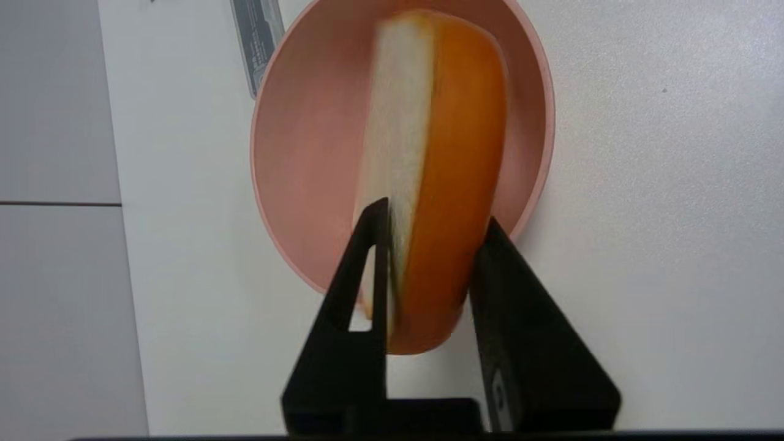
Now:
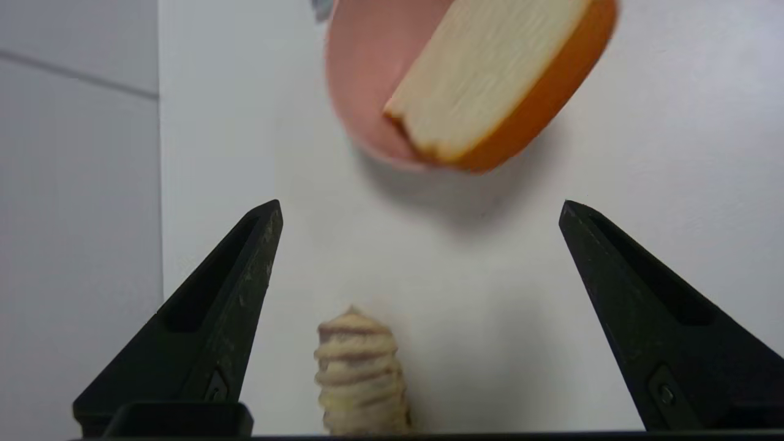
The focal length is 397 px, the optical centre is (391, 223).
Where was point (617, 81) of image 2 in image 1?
[614, 153]
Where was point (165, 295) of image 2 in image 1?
[149, 420]
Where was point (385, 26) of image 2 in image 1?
[326, 121]
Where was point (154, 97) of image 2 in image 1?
[118, 205]
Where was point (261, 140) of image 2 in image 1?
[224, 247]
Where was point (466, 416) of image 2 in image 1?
out of view
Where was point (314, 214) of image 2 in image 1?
[287, 329]
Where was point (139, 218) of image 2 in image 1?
[111, 341]
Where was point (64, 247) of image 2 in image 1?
[19, 397]
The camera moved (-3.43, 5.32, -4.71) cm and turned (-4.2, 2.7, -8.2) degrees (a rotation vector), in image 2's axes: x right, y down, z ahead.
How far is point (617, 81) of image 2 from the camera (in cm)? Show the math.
Same point in image 1: (614, 153)
Lens distortion: small
Without the rotation = (614, 153) rotated by (4.2, -2.7, 8.2) degrees = (602, 156)
Parallax in y = 156 − 81 = 75 px
Pixels from centre = 156 − 223 = -67 px
Depth = (focal length × move down − pixels from centre × move ahead) ÷ parallax = (397 × 5.32 − (-67) × (-4.71)) ÷ 75 = (2112.04 − 315.57) ÷ 75 = 1796.47 ÷ 75 = 24.0 cm
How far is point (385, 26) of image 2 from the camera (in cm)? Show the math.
Same point in image 1: (326, 121)
Lens distortion: small
Without the rotation = (326, 121) rotated by (4.2, -2.7, 8.2) degrees = (323, 79)
Parallax in x = 323 − 385 = -62 px
Pixels from centre = 323 − 391 = -68 px
Depth = (focal length × move right − pixels from centre × move ahead) ÷ parallax = (397 × (-3.43) − (-68) × (-4.71)) ÷ (-62) = (-1361.71 − 320.28) ÷ (-62) = -1681.99 ÷ (-62) = 27.1 cm
